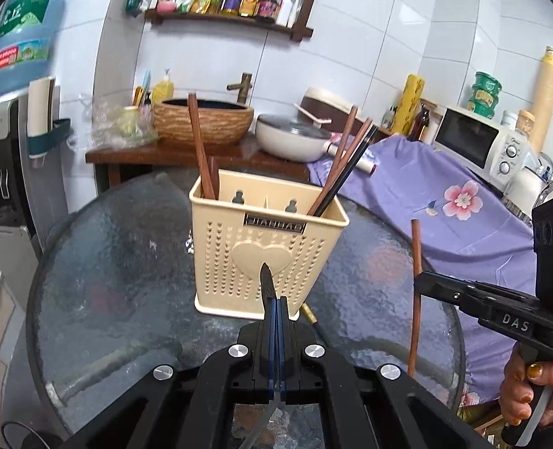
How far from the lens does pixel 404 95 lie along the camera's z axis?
39.43 inches

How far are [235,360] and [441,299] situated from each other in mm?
157

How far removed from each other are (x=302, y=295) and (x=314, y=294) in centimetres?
8.4

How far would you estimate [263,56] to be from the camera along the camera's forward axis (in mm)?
935

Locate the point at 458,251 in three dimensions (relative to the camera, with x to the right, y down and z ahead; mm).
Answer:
(557, 72, 583)

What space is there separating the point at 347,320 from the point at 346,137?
24.1 cm

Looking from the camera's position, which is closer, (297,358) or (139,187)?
(297,358)

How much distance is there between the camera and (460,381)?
22.7cm

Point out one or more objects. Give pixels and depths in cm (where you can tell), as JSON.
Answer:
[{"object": "cream perforated utensil holder", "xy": [266, 248], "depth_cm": 21.7}, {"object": "thin metal utensil", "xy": [266, 287]}, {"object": "woven basin", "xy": [203, 122]}, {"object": "white pan", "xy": [289, 133], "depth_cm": 74.7}, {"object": "microwave", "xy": [480, 142]}, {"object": "round glass table", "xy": [120, 252]}]

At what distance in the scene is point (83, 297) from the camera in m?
0.23

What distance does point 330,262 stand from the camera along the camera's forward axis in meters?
0.42

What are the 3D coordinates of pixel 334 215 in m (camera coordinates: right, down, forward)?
(0.058, -0.010, 0.238)

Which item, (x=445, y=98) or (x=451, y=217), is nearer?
(x=451, y=217)

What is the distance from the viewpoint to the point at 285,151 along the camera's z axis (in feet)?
2.61

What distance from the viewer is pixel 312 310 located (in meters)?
0.32

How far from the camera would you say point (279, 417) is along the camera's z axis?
0.18 metres

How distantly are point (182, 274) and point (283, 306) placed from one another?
251 millimetres
